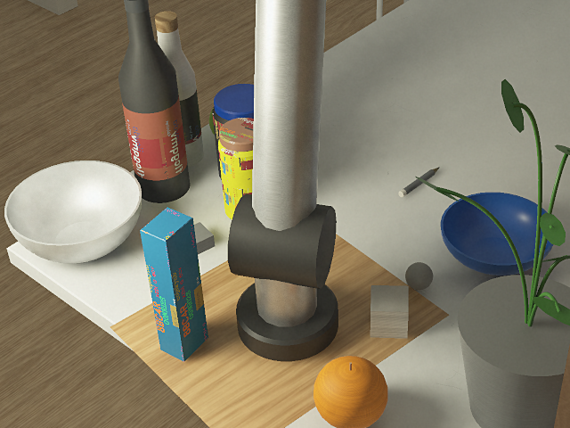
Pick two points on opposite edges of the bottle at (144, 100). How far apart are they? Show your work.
True size ≈ 7.4 cm
Edge pixels: (122, 104), (178, 96)
Size in the image = √((178 - 122)² + (104 - 96)²) = 57 px
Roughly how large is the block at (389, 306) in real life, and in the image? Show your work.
True size ≈ 6.1 cm
Edge pixels: (389, 285), (389, 337)
Size in the image = 337 - 285 = 52 px
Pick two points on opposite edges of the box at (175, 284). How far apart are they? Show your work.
True size ≈ 5.8 cm
Edge pixels: (150, 289), (200, 280)
Size in the image = √((200 - 150)² + (289 - 280)²) = 51 px
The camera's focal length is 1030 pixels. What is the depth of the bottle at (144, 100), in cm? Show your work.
Distance = focal length · true size / size in the image = 1030 · 7.4 / 57 = 133.7 cm
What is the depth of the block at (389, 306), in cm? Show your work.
Distance = focal length · true size / size in the image = 1030 · 6.1 / 52 = 120.8 cm
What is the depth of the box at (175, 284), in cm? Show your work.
Distance = focal length · true size / size in the image = 1030 · 5.8 / 51 = 117.1 cm
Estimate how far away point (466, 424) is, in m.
1.11
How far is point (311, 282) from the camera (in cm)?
112.2
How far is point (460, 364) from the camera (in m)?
1.18
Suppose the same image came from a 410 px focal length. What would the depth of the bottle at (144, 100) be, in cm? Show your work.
Distance = focal length · true size / size in the image = 410 · 7.4 / 57 = 53.2 cm
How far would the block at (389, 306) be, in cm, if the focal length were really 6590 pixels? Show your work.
Distance = focal length · true size / size in the image = 6590 · 6.1 / 52 = 773.1 cm
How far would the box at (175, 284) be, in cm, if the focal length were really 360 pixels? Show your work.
Distance = focal length · true size / size in the image = 360 · 5.8 / 51 = 40.9 cm
